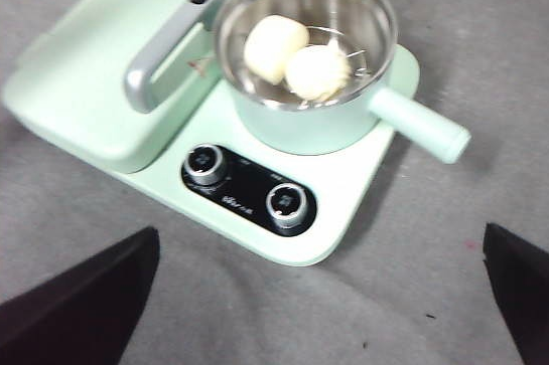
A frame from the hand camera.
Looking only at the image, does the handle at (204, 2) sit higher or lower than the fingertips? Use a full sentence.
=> The handle at (204, 2) is higher in the image.
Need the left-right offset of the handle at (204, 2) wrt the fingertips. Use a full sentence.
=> Relative to the jaws, the side-to-side position of the handle at (204, 2) is 11.0 centimetres left.
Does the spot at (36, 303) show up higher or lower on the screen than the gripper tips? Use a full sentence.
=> The spot at (36, 303) is lower in the shot.
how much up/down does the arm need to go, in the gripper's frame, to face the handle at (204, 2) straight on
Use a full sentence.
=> Viewed through the wrist-mounted camera, the handle at (204, 2) is displaced vertically from the gripper's boresight by 3.0 centimetres up.
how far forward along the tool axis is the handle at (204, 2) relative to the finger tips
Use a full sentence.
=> Along the tool axis, the handle at (204, 2) sits beyond the tool tip by 34.2 centimetres.
